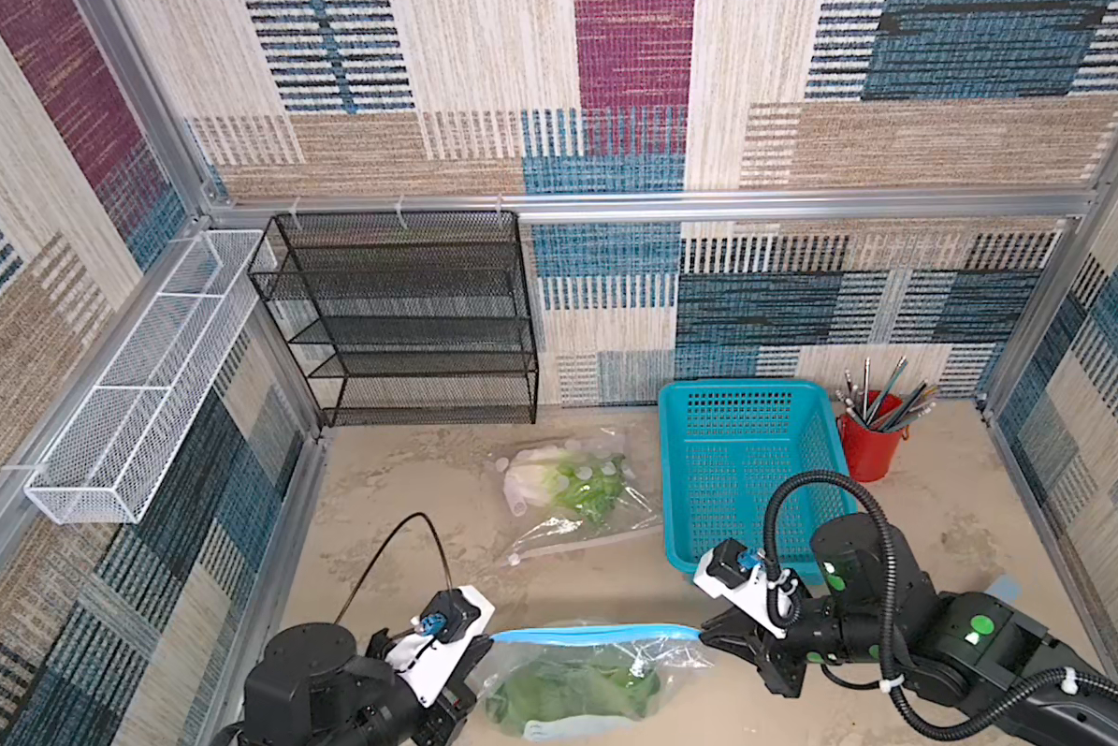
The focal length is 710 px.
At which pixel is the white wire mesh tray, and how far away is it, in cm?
(114, 457), 71.8 cm
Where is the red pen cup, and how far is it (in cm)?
(873, 447), 109.4 cm
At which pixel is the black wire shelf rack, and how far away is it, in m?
(438, 300), 1.100 m
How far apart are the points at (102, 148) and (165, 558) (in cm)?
47.2
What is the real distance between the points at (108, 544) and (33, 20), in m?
0.525
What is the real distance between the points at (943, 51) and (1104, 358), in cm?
46.5
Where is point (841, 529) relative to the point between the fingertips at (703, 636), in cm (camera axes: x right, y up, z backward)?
9.6, 11.5, 13.6
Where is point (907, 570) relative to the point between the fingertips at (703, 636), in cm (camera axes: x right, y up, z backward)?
13.8, 8.6, 16.4
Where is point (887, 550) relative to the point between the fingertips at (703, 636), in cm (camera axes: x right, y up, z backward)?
11.7, 10.2, 17.9
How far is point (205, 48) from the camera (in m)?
0.807
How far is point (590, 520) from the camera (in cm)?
102.2
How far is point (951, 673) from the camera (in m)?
0.503
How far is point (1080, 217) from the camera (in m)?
0.972
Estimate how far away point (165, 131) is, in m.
0.852
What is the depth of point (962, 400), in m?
1.262
